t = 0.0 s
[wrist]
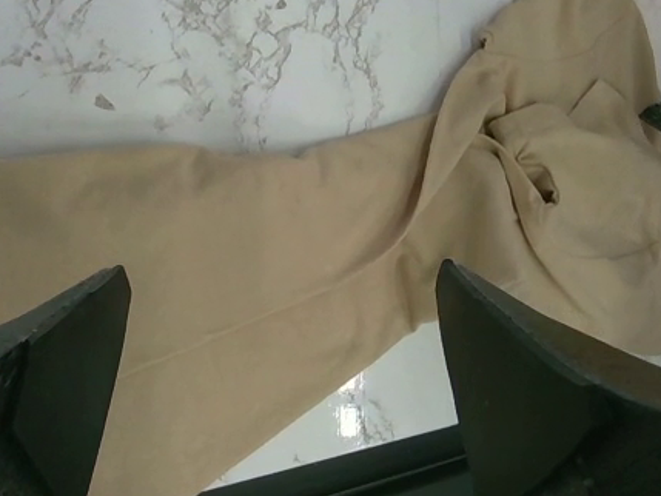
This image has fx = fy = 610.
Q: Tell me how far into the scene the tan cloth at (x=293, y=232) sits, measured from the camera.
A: 369 mm
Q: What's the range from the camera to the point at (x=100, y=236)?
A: 305 mm
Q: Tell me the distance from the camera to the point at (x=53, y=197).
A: 290 mm
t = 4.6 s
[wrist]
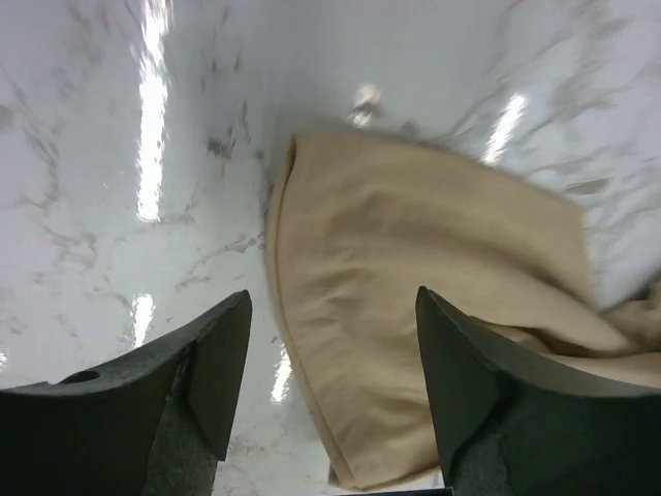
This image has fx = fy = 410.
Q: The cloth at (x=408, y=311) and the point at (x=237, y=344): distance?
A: 127 mm
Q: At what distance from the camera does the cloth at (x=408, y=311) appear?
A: 233 mm
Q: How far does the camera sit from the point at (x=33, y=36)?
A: 131 mm
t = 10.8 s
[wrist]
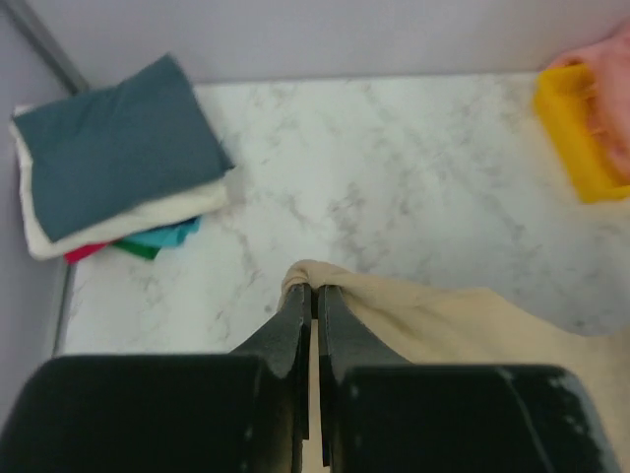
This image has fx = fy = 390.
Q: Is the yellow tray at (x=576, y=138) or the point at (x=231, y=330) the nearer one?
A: The point at (x=231, y=330)
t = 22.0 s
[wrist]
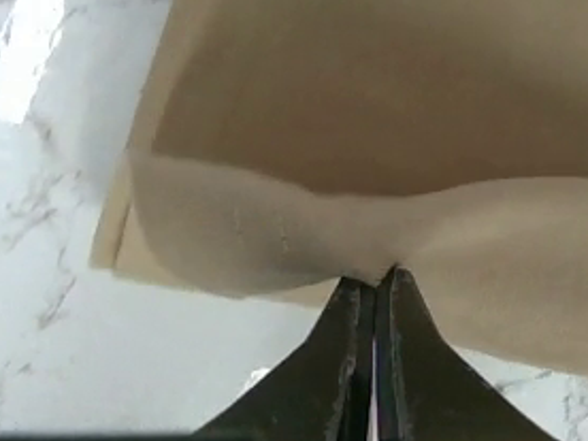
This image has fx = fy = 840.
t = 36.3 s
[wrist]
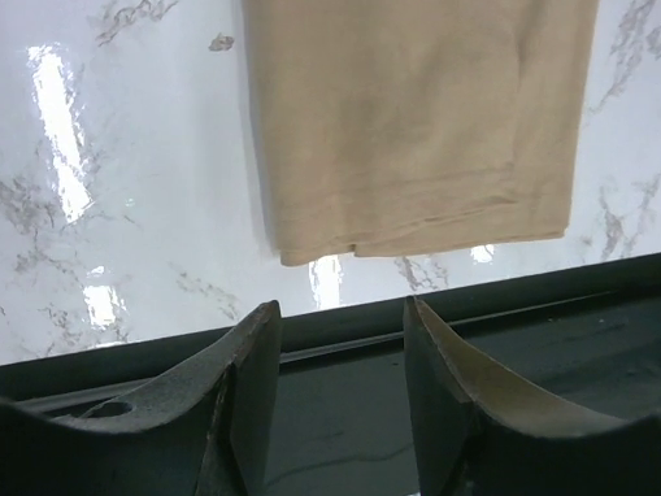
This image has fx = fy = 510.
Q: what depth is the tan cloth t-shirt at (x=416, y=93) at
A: 258 mm
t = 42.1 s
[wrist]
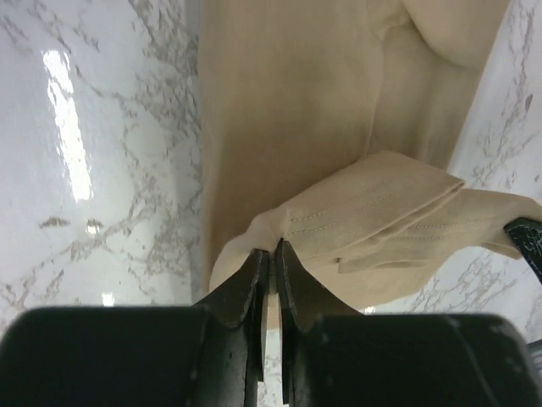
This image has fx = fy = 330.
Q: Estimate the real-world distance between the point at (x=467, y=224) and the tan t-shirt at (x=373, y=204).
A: 62 mm
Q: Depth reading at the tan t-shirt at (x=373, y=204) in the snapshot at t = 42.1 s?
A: 172 mm
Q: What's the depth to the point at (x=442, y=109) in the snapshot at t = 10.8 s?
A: 713 mm
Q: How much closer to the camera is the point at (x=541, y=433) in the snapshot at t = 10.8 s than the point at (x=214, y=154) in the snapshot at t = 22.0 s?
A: 192 mm
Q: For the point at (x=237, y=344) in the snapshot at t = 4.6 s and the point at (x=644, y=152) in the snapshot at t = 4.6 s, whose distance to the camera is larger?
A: The point at (x=644, y=152) in the snapshot at t = 4.6 s
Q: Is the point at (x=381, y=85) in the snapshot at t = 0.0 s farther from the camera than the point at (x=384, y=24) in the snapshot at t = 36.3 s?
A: Yes
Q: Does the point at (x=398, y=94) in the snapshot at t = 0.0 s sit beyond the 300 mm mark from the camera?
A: Yes
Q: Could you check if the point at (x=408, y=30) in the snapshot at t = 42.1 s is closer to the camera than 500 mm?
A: Yes
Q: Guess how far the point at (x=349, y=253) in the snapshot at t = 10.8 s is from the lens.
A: 604 mm
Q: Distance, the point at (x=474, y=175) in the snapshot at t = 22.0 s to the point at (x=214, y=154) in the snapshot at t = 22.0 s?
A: 70 mm
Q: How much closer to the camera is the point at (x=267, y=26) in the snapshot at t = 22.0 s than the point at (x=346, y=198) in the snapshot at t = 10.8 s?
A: 436 mm
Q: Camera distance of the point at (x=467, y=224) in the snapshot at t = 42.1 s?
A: 188 mm
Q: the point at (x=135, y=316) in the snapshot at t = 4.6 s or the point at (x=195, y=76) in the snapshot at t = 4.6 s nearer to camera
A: The point at (x=195, y=76) in the snapshot at t = 4.6 s
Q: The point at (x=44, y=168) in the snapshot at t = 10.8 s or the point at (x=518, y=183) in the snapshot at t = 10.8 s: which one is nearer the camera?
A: The point at (x=44, y=168) in the snapshot at t = 10.8 s
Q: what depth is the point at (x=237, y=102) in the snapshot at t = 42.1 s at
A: 182 mm
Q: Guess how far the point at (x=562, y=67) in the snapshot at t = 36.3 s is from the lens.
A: 278 mm
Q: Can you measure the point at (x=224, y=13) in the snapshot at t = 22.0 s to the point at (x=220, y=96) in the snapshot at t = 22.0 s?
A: 22 mm
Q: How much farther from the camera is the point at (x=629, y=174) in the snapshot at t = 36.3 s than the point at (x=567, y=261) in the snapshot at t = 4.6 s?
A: 90 mm
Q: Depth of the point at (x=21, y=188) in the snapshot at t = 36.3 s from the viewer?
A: 221 mm
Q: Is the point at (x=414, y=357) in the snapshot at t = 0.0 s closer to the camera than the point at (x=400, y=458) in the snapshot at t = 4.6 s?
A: No
